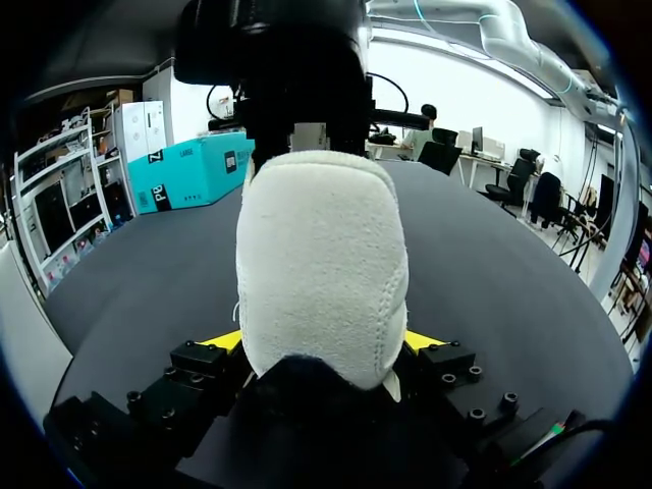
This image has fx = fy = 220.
By my estimate, the point at column 233, row 291 is 0.188 m from the camera.
Comparing the point at column 437, row 255 and the point at column 310, row 193, the smaller distance from the camera belongs to the point at column 310, row 193.
The additional distance from the camera to the point at column 421, row 155, beyond the point at column 223, row 223, is 1.536 m.
